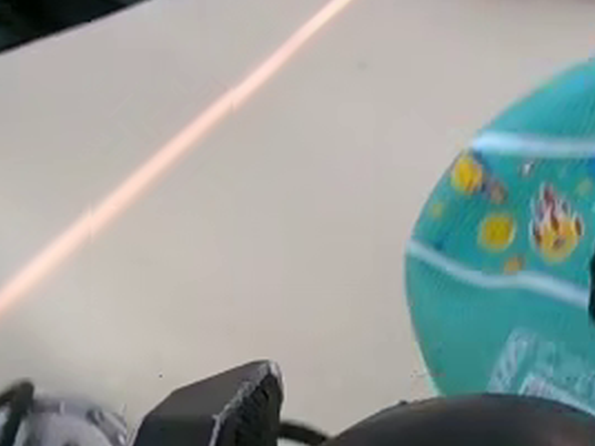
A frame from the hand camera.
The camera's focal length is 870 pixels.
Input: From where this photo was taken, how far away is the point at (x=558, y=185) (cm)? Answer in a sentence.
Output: Relative to the camera, the point at (x=558, y=185) sits at a depth of 28.9 centimetres.
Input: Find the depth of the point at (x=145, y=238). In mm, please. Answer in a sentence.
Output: The camera sees the point at (x=145, y=238) at a depth of 510 millimetres.
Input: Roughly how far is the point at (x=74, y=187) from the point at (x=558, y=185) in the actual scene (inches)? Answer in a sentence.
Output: The segment joining the point at (x=74, y=187) and the point at (x=558, y=185) has a length of 14.3 inches.
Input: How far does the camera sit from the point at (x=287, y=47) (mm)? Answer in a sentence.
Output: The distance from the camera to the point at (x=287, y=47) is 685 millimetres.
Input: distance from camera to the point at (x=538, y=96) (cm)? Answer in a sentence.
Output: The point at (x=538, y=96) has a depth from the camera of 29.0 centimetres.
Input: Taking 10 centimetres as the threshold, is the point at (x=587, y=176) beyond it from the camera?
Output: yes
